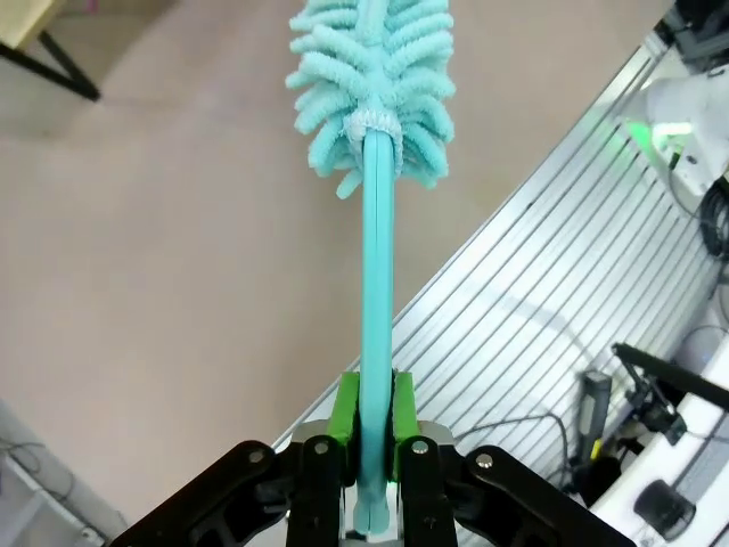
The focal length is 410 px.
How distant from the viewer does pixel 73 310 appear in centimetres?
37.4

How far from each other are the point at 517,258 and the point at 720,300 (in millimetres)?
496

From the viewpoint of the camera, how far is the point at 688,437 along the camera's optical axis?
0.55 m

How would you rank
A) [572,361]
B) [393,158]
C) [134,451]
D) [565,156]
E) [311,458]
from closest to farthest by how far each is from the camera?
[311,458] < [393,158] < [134,451] < [565,156] < [572,361]

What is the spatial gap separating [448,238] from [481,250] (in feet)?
0.57

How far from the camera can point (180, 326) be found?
392 millimetres

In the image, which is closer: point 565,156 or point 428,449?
point 428,449

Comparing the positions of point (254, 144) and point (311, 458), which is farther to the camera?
point (254, 144)

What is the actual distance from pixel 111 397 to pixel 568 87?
2.070 feet

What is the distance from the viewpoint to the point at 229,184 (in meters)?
0.38

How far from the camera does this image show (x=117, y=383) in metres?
0.39

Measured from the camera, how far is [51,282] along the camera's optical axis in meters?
0.36

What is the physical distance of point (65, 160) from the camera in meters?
0.35

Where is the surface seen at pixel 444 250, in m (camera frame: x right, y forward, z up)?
(0.076, 0.413, 0.031)

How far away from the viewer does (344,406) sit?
0.412ft

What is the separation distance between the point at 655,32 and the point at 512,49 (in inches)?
18.47

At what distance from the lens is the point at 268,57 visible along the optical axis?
1.190ft

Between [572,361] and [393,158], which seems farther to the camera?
[572,361]

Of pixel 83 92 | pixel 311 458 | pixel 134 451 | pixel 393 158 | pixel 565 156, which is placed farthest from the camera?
pixel 565 156

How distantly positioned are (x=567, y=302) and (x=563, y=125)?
294 millimetres

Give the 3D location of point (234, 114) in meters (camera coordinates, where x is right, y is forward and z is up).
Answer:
(-0.133, 0.368, 0.163)

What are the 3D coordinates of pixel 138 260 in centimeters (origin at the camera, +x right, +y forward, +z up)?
(-23.6, 37.7, 2.1)

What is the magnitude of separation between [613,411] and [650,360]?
268 mm
